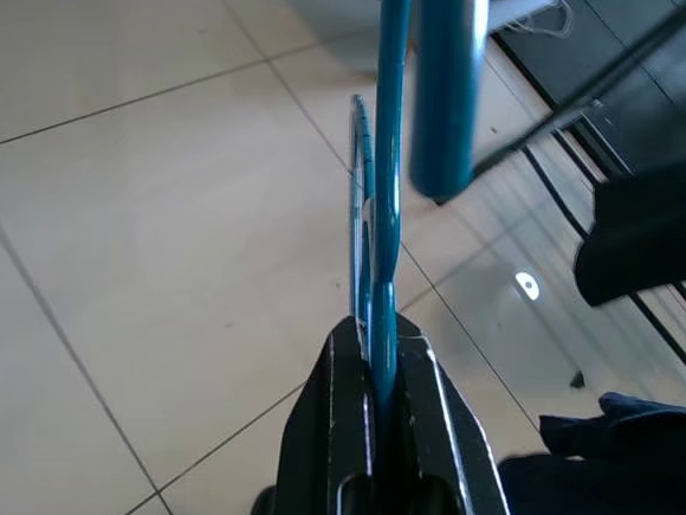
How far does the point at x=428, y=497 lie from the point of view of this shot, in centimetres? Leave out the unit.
6.3

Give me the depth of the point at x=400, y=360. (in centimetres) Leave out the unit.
7.9

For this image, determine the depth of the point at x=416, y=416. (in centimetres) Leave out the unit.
7.0

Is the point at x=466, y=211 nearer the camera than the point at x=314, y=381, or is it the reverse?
point at x=314, y=381

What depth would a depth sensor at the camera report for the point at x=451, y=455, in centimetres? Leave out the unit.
6.6

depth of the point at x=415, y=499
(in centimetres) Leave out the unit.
6.4

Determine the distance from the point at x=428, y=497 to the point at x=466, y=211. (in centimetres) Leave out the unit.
105.4

